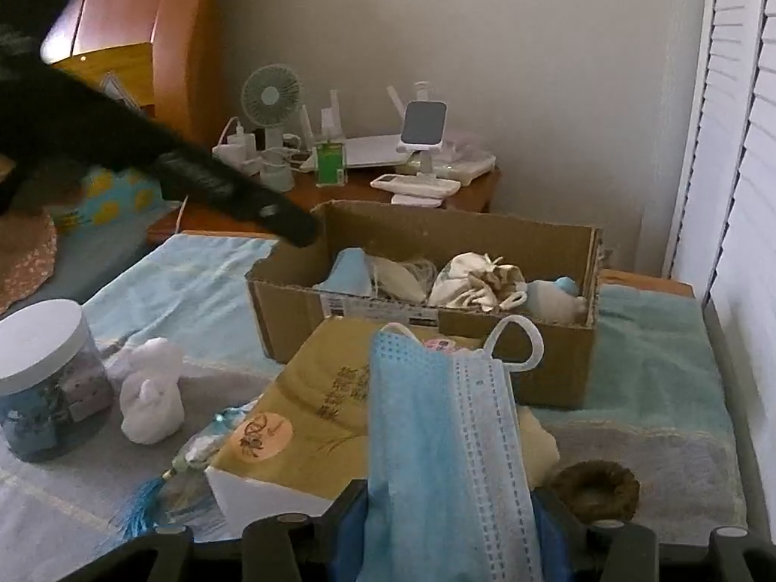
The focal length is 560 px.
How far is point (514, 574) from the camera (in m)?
0.118
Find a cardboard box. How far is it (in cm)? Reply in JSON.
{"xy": [290, 308], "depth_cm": 34.9}
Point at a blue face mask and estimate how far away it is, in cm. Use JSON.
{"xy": [448, 532], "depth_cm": 12.3}
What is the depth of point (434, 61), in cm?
90.2
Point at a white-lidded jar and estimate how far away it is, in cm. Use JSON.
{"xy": [35, 369], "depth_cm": 27.0}
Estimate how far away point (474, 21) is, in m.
0.845
